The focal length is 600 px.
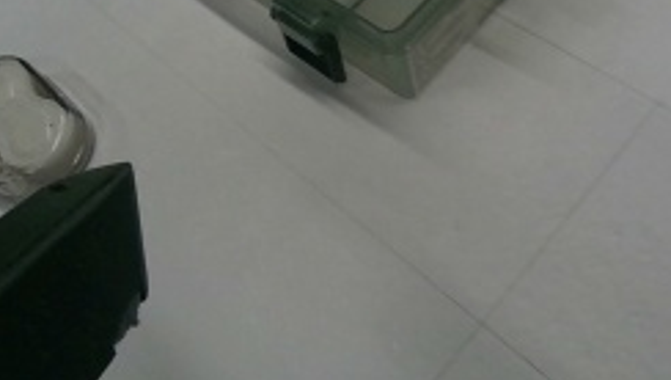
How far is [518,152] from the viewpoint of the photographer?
7.50 inches

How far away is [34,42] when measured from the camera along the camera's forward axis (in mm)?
266

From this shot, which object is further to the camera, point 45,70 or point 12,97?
point 45,70

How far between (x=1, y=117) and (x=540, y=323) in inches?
7.96

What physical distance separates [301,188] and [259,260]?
0.090 ft

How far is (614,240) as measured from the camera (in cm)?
17.2

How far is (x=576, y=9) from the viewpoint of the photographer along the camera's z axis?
206 mm

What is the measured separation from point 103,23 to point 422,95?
0.479 ft

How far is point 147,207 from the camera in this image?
0.217 meters

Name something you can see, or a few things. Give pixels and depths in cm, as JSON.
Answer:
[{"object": "box", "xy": [15, 125], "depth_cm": 22.5}]

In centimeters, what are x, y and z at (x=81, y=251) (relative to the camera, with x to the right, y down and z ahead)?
(-3.1, 0.7, 7.6)

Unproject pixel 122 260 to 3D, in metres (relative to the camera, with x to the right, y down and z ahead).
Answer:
(-0.029, 0.010, 0.086)

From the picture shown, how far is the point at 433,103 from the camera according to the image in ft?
0.672

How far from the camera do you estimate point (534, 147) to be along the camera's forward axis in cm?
18.9

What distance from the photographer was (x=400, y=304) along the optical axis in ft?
0.594

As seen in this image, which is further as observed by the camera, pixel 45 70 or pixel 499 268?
pixel 45 70

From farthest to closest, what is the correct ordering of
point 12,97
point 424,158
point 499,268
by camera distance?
1. point 12,97
2. point 424,158
3. point 499,268

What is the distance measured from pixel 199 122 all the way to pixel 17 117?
66 millimetres
